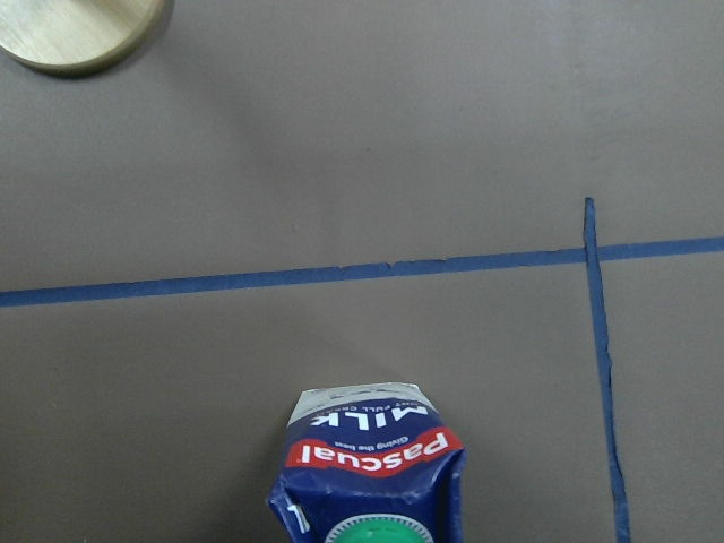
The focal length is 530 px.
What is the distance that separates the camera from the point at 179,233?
0.320 metres

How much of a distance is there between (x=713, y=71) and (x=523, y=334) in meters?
0.205

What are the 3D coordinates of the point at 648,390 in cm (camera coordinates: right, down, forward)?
(17.4, 7.1, 32.0)

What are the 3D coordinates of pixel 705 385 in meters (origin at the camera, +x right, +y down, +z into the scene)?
(0.209, 0.068, 0.320)

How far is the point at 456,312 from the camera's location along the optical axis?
0.320 metres

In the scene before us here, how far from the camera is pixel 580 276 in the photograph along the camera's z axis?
0.322m

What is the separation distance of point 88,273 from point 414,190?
0.204 metres

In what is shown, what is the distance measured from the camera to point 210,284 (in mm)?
319

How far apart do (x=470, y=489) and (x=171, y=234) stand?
23.6 centimetres

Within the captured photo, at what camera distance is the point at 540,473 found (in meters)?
0.316

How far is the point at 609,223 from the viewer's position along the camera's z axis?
32.3cm

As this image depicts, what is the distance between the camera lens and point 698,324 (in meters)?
0.322

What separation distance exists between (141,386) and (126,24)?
22.1 cm

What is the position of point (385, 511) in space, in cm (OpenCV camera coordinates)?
(0.8, 8.7, 19.2)

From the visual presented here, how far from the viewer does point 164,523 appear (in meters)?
0.312

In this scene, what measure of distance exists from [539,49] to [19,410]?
386 millimetres

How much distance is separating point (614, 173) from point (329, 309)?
0.194 metres

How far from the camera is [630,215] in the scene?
12.74 inches
